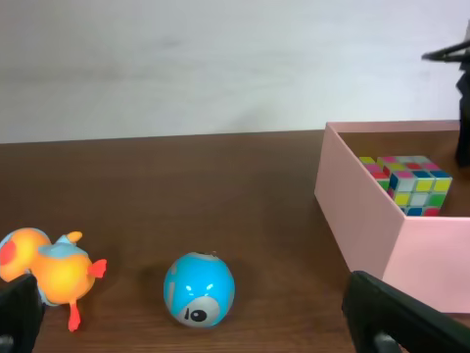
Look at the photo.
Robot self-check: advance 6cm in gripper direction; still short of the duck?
yes

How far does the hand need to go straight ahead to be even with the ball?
10.9cm

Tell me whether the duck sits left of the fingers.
yes

